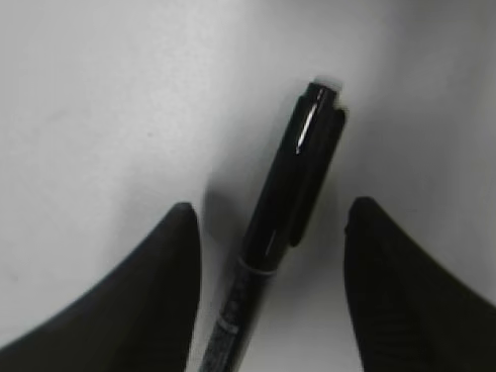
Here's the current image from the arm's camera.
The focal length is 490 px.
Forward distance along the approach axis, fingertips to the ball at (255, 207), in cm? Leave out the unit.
no ball visible

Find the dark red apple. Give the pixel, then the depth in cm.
not visible

Tell me the gap between the fingertips and the pen at (275, 216). Report lengths in cm. Leave out the unit.
0.7

